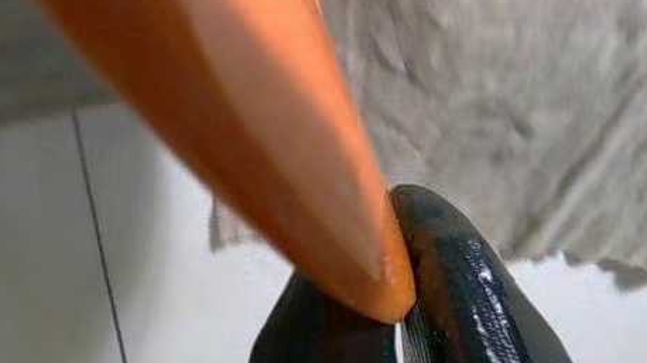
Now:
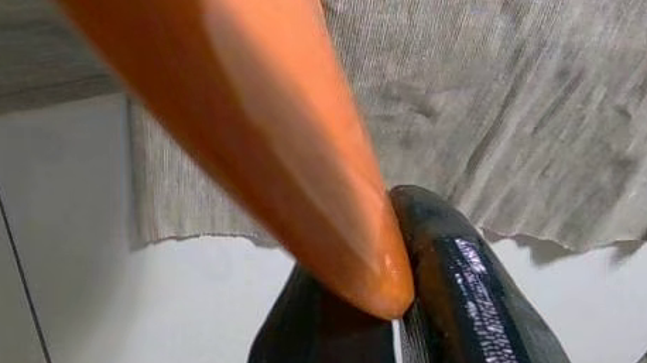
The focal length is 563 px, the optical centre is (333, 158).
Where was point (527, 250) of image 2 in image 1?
[611, 275]
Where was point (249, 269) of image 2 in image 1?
hidden
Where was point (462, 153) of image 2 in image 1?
[555, 172]
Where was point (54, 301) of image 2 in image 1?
[132, 292]
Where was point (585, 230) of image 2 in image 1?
out of view
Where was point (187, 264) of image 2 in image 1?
[262, 266]
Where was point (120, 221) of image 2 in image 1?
[202, 220]
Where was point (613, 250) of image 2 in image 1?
out of view
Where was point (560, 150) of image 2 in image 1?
out of view
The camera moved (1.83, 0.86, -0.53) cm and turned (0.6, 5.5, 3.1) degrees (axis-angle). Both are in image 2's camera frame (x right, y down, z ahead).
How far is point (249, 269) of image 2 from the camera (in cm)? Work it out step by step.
Match in image 1: hidden, so can't triangulate
Estimated depth ≈ 38.8 cm
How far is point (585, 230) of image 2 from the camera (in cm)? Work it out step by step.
Match in image 1: out of view, so can't triangulate
Estimated depth ≈ 39.6 cm
